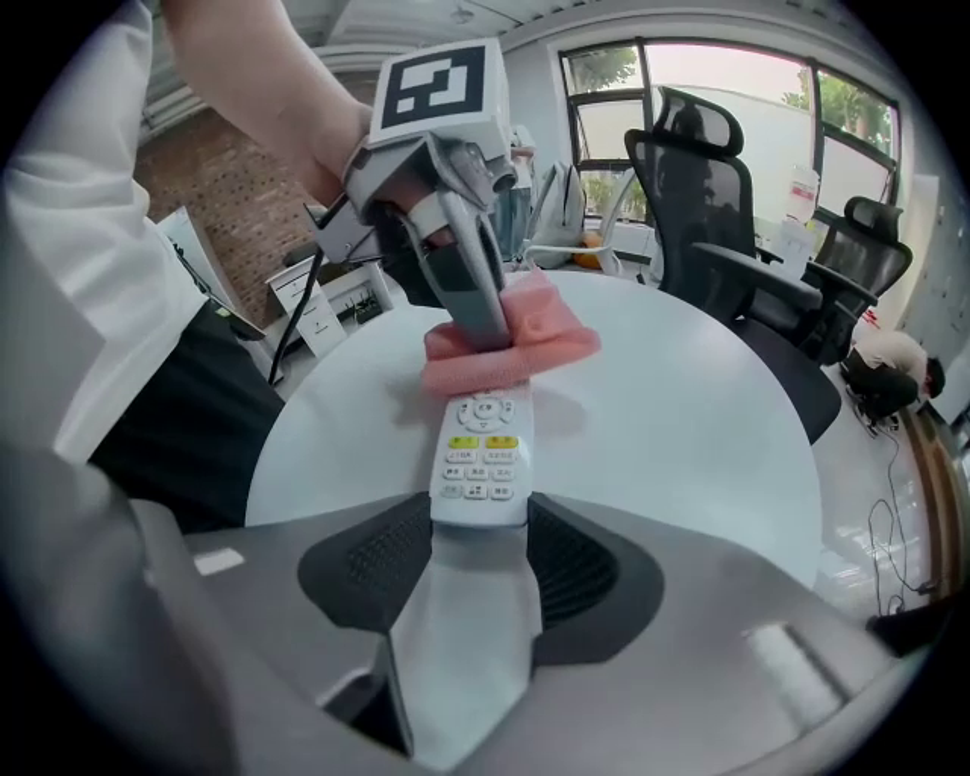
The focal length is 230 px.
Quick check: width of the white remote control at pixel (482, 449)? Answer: 51 millimetres
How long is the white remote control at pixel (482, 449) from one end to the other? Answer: 72 millimetres
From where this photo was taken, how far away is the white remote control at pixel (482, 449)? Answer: 117 millimetres
